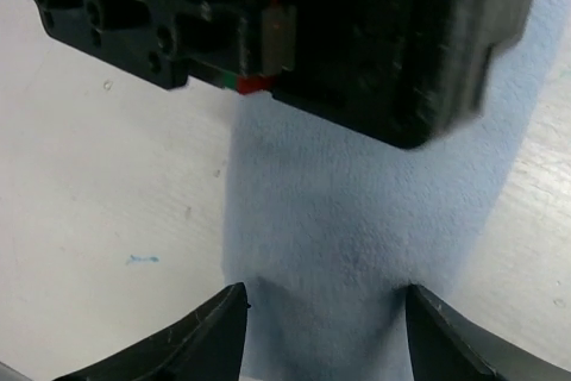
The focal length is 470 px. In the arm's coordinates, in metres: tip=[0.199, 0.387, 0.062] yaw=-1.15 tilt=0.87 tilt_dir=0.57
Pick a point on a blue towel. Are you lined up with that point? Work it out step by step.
Blue towel: at (339, 218)
Spot straight below the gripper: (330, 293)
Error right in the picture ~ 0.004 m
Error up in the picture ~ 0.024 m
Picture right, in the arm's axes = (cos(yaw), sin(yaw)) = (cos(-1.15), sin(-1.15)) = (0.408, -0.913)
Picture up, in the arm's axes = (-sin(yaw), cos(yaw)) = (0.913, 0.408)
Move = error right * picture right + error up * picture up = 0.004 * (0.408, -0.913) + 0.024 * (0.913, 0.408) = (0.024, 0.006) m
Goal = tip + move = (0.199, 0.387) + (0.024, 0.006) = (0.223, 0.393) m
Length of the move = sqrt(0.024**2 + 0.006**2) = 0.025 m
Lined up (within 0.02 m)? 0.025 >= 0.02, so no
